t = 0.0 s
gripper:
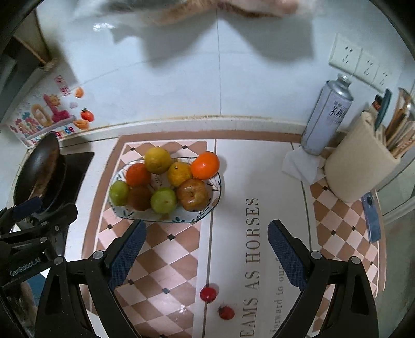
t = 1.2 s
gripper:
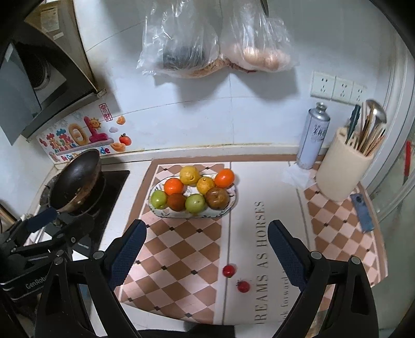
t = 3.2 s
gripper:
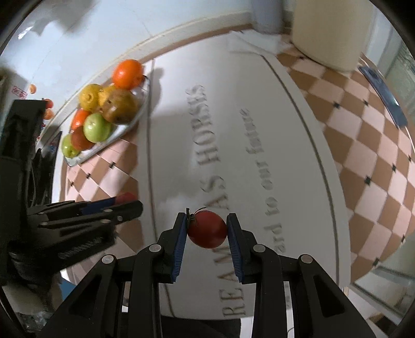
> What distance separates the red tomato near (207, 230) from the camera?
4.0 inches
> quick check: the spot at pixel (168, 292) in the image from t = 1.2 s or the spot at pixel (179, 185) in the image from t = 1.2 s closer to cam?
the spot at pixel (168, 292) in the image from t = 1.2 s
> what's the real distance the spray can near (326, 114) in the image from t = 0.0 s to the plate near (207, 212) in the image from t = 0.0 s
14.0 inches
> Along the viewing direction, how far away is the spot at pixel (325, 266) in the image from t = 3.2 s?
5.1 inches
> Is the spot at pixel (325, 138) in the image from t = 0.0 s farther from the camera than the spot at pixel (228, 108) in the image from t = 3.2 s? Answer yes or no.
yes
